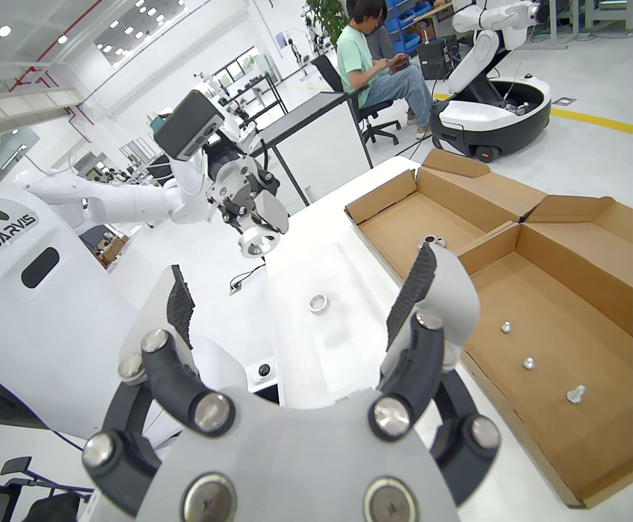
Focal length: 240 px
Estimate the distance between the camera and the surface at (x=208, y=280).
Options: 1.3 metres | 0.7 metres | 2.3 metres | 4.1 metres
2.3 metres
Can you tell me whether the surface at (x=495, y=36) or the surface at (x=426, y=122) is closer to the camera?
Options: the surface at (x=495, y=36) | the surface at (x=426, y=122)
the surface at (x=495, y=36)
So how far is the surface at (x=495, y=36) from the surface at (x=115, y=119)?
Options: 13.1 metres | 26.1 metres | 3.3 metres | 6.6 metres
6.6 metres
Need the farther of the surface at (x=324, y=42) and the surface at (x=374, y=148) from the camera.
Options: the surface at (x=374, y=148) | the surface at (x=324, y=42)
the surface at (x=324, y=42)
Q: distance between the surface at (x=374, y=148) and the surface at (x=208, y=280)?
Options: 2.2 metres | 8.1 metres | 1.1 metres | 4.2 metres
2.2 metres
